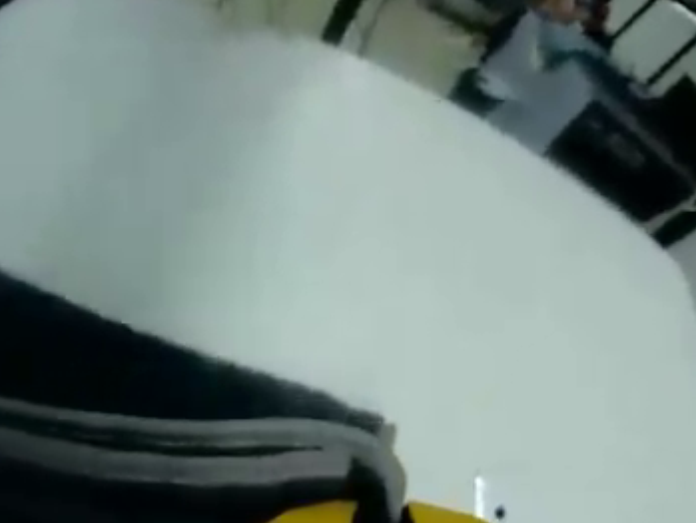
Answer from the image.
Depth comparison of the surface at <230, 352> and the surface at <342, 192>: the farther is the surface at <342, 192>.
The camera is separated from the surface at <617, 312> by forty-four centimetres.
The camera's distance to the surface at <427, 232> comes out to thirty-five centimetres.
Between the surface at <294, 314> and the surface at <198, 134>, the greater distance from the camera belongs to the surface at <198, 134>.
